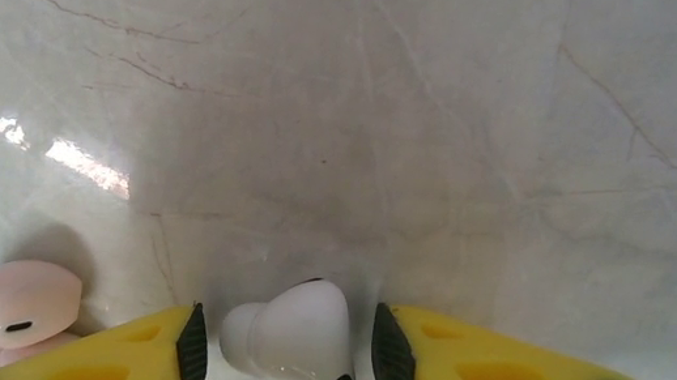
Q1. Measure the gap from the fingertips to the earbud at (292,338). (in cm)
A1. 1.1

